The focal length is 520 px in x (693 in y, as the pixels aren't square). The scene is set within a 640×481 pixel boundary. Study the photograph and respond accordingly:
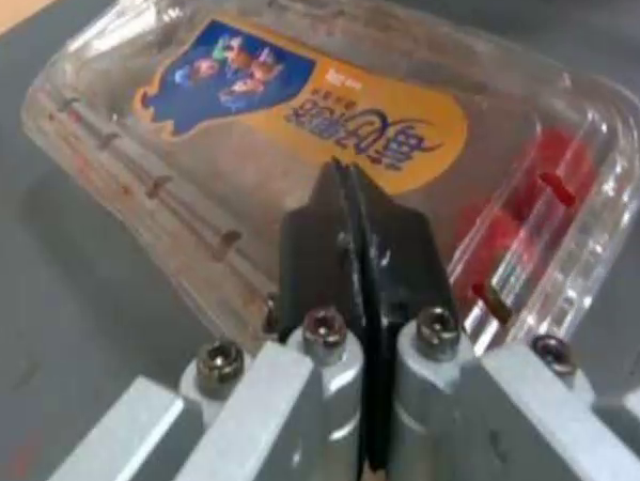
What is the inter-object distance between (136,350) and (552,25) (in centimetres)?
19.6

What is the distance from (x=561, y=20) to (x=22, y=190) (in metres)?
0.246

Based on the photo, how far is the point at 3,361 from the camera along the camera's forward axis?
0.172 metres

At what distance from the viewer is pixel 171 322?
0.169 meters

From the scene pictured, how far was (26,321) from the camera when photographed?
0.592 ft

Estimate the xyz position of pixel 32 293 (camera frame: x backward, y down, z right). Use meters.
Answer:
(-0.189, 0.015, -0.107)

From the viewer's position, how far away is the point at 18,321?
0.181 m

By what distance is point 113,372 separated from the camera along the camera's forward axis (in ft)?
0.529

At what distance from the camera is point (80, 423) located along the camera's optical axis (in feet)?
0.500

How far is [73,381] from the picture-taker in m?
0.162

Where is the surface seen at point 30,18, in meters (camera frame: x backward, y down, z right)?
(-0.359, -0.121, -0.210)

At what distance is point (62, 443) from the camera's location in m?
0.150

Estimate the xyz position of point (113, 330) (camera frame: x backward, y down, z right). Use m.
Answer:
(-0.171, 0.022, -0.069)

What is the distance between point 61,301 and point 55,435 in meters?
0.044

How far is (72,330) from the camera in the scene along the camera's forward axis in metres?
0.175
